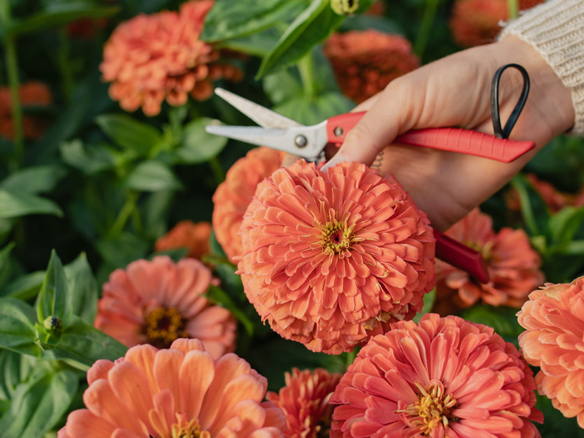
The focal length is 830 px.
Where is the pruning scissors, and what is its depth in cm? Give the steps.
Pixel: (427, 137)
Edges: (208, 127), (527, 151)
Size in the image = √((527 - 208)² + (151 - 127)²) = 320 px
Real size ≈ 19.8 cm
Distance = focal length · real size / size in the image = 830 · 19.8 / 320 = 51.4 cm
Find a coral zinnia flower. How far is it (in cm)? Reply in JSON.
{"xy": [438, 423], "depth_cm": 39.1}
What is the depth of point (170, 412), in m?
0.379
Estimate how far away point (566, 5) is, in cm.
55.8
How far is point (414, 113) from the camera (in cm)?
51.1
